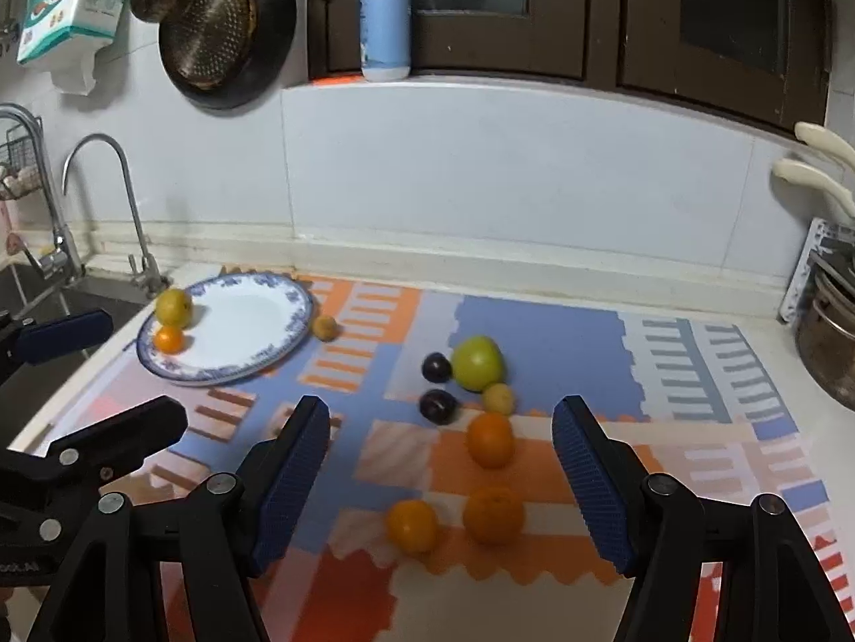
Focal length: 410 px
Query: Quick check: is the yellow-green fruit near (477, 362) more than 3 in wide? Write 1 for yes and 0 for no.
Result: 0
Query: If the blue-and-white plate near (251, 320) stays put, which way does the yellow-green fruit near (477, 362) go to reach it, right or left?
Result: left
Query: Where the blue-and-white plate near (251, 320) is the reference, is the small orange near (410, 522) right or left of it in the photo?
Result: right
